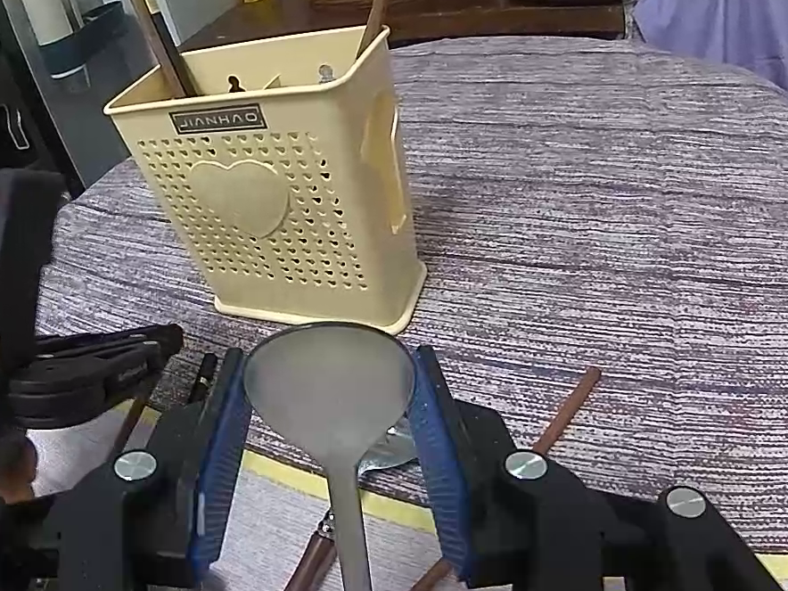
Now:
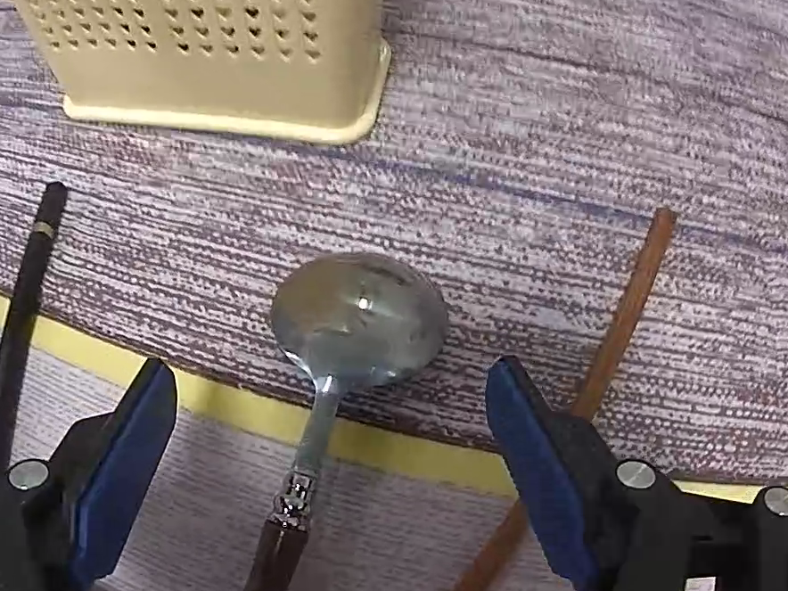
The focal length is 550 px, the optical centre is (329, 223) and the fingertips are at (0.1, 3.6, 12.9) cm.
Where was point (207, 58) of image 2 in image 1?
[303, 285]
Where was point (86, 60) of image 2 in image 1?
[230, 278]
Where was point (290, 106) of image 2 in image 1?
[354, 314]
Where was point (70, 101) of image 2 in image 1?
[219, 300]
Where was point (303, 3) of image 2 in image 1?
[352, 259]
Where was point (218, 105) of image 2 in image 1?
[312, 312]
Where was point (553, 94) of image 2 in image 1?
[532, 293]
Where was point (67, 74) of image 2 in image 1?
[217, 284]
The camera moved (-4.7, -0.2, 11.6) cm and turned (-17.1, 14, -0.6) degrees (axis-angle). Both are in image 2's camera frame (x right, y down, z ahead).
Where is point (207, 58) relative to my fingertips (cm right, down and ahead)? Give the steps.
In image 1: (303, 285)
Lens distortion: too large to triangulate
Depth ≈ 17.2 cm
Right of the camera ≈ -4.0 cm
Down from the camera ≈ -5.4 cm
Offset = (right, down, depth) − fingertips = (-4.0, -5.4, 17.2) − (0.1, 3.6, 12.9) = (-4.1, -9.0, 4.3) cm
If I closed now, would that point be between the fingertips? no
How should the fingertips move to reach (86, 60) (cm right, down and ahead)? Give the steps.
In image 1: (230, 278)
Lens distortion: too large to triangulate
Depth ≈ 18.6 cm
Right of the camera ≈ -9.1 cm
Down from the camera ≈ -6.2 cm
Offset = (right, down, depth) − fingertips = (-9.1, -6.2, 18.6) − (0.1, 3.6, 12.9) = (-9.2, -9.8, 5.7) cm
If I closed now, would that point be between the fingertips? no
